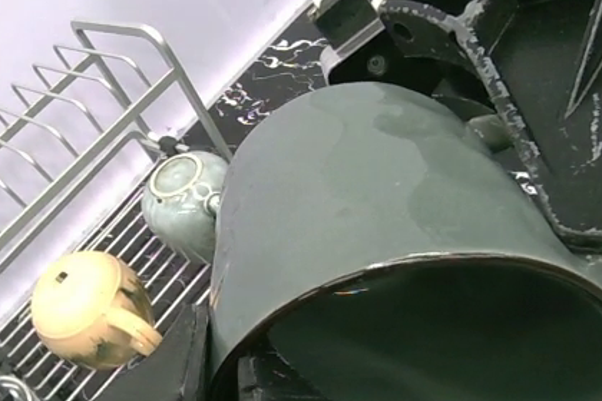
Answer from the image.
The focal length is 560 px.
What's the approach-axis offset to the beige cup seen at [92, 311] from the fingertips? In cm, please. 18.3 cm
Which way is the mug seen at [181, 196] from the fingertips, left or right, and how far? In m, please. left by 0.045 m
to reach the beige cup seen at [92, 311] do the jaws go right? nope
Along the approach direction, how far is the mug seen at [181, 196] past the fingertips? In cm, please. 27.8 cm
